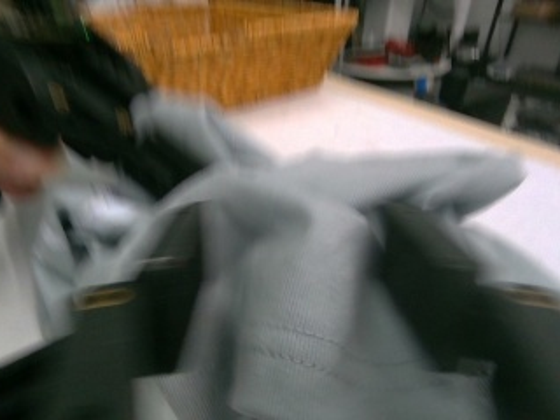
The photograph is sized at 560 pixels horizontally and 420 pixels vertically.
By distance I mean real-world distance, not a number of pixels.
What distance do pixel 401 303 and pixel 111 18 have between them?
0.616m

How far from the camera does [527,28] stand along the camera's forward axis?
265.0 cm

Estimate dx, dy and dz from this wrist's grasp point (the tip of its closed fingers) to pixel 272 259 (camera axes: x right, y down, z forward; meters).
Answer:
(-0.005, 0.006, -0.018)

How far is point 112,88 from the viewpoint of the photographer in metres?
0.164

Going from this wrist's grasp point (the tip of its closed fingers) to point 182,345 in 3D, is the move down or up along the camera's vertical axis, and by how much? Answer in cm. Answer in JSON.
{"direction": "down", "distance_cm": 2.3}

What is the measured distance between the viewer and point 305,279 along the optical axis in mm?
88

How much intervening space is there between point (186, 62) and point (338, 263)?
303mm

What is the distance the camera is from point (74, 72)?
0.159 metres

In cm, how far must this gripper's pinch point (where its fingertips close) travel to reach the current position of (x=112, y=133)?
8.2

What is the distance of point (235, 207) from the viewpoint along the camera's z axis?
11.4cm

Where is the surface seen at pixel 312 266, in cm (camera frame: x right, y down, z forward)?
(0.7, 1.3, 9.0)

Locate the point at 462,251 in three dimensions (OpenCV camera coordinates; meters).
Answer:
(0.037, 0.008, 0.079)

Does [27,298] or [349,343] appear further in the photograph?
[27,298]

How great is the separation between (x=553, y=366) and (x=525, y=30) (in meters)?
3.314

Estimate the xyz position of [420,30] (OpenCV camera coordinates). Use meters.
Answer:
(1.059, -1.354, 2.912)

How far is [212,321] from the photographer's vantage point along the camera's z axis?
95mm

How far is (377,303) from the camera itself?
0.094m

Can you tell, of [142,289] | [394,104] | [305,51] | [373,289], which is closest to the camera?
[142,289]

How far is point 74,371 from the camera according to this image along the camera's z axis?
0.164 ft

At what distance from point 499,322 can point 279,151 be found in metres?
0.288

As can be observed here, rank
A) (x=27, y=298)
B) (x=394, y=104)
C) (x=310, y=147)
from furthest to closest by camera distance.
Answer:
(x=394, y=104)
(x=310, y=147)
(x=27, y=298)

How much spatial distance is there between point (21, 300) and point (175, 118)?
0.421 feet

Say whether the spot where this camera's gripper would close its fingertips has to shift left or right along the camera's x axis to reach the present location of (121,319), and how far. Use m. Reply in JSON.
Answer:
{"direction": "left", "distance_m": 0.028}

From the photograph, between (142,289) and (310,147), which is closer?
(142,289)

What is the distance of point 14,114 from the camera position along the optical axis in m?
0.135

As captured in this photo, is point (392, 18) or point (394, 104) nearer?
point (394, 104)
